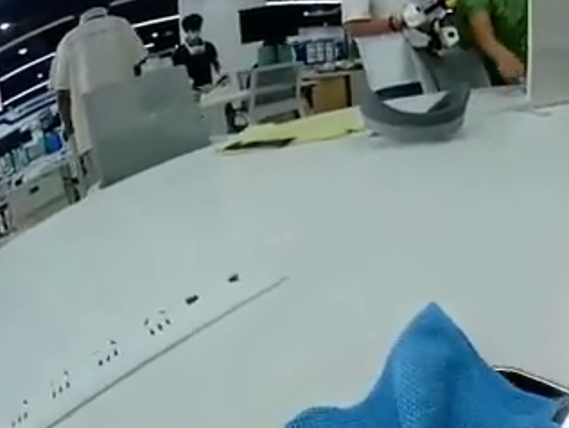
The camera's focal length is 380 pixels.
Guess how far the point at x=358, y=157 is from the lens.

The depth of the point at x=358, y=157 is 19.8 inches.

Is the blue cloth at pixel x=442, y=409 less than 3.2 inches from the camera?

No

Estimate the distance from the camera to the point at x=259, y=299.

The scene depth at the point at x=259, y=299 is 9.4 inches.

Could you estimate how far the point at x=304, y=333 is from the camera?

The point at x=304, y=333 lies at roughly 7.8 inches from the camera.

